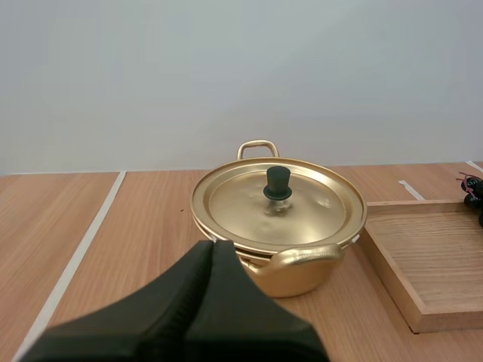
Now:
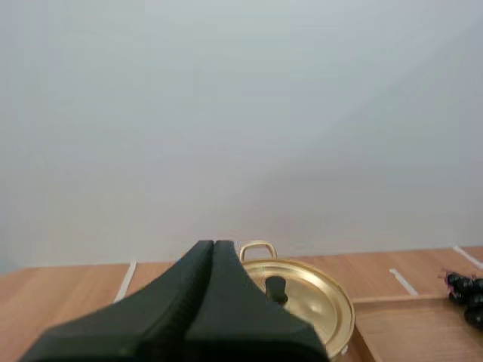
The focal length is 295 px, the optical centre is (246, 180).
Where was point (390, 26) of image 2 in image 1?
out of view
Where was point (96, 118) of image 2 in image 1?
out of view
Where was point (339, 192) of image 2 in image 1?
[351, 94]
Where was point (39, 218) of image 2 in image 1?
[12, 118]
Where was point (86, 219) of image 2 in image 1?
[66, 120]
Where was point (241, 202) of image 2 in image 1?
[240, 103]
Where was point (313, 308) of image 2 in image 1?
[319, 202]
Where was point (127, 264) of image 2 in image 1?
[116, 172]
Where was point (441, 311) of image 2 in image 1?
[454, 216]
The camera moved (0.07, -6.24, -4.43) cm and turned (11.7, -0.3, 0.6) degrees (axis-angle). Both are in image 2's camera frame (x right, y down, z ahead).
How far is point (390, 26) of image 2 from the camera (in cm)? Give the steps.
Match in image 1: out of view, so can't triangulate
Depth ≈ 42.5 cm
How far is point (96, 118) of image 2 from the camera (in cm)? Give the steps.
Match in image 1: out of view, so can't triangulate
Depth ≈ 43.3 cm
